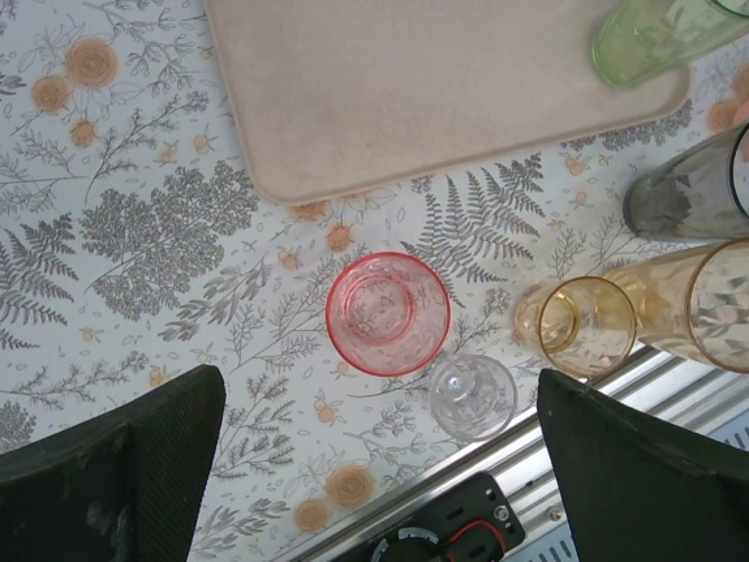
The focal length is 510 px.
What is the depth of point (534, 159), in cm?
43.4
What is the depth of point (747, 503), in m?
0.064
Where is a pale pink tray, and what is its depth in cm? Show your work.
Position in the image: (357, 94)
Edges: (232, 102), (681, 102)
Size in the image = 681 - 232 = 449 px
Physical size ≈ 38.1 cm
Distance = focal length · physical size / size in the image = 510 · 38.1 / 449 = 43.3 cm
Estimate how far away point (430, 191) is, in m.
0.429
